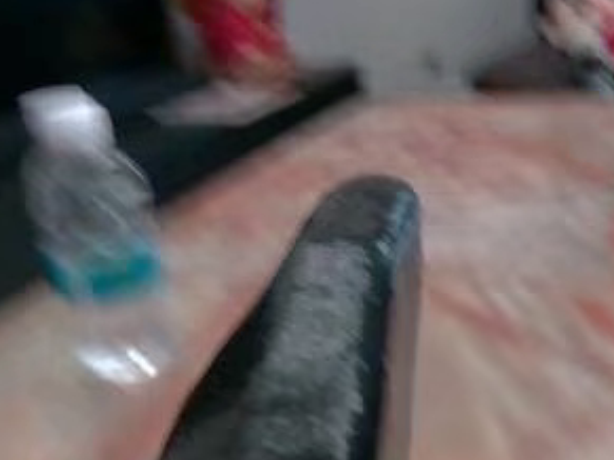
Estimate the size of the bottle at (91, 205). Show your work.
Real size: about 14.8 cm
Endpoints: (72, 87), (120, 385)
Size in pixels = sqrt((120 - 72)^2 + (385 - 87)^2) = 302 px
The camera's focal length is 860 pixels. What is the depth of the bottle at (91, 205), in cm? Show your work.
Depth = focal length * real size / size in pixels = 860 * 14.8 / 302 = 42.1 cm
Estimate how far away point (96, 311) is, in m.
0.414
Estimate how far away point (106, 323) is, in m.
0.418
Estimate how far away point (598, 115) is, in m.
0.885
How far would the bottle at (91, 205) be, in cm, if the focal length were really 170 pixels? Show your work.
Depth = focal length * real size / size in pixels = 170 * 14.8 / 302 = 8.3 cm
